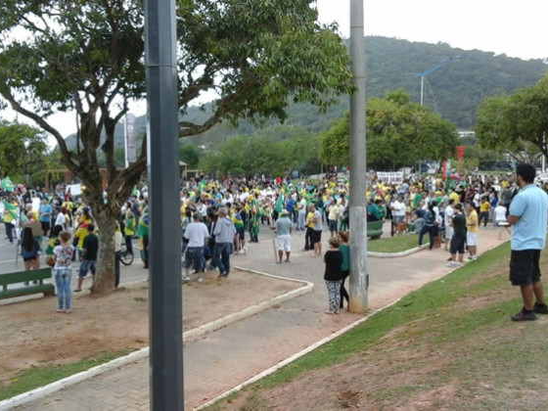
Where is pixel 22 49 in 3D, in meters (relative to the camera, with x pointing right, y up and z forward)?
(-4.51, 2.79, 9.65)

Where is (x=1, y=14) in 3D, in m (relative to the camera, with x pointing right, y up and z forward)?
(-4.75, 3.34, 9.40)

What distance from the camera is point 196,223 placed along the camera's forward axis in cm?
1282

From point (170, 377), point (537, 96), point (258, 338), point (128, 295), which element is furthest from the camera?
point (537, 96)

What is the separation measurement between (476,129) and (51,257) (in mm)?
19245

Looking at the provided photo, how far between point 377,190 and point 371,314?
742 inches

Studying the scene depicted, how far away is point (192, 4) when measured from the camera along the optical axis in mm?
10179

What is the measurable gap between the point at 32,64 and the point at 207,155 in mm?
61041

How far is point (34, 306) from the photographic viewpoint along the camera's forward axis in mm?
10697

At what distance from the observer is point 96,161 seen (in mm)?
11448

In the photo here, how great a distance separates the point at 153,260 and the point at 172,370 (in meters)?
0.77

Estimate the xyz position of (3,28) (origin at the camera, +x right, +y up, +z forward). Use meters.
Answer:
(-4.64, 3.03, 9.24)

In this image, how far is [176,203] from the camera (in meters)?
3.76

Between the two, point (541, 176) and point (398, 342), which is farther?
point (541, 176)

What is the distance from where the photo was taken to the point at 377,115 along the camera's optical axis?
158ft

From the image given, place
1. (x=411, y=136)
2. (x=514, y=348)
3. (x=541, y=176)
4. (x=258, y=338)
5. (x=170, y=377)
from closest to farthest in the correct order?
(x=170, y=377) < (x=514, y=348) < (x=258, y=338) < (x=541, y=176) < (x=411, y=136)

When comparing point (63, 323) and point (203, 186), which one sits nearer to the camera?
point (63, 323)

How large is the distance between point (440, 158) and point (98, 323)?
149ft

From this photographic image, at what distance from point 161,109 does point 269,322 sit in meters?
6.94

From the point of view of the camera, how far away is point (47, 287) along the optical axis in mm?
11454

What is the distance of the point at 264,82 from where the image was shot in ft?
33.7

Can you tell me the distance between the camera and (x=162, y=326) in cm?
371

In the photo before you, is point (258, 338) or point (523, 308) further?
point (258, 338)
